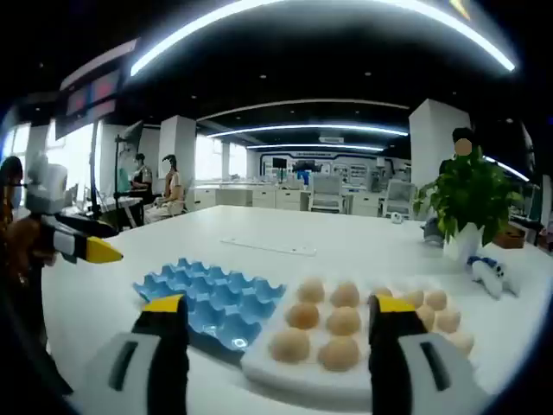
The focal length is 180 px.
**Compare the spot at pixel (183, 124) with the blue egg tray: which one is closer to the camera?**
The blue egg tray

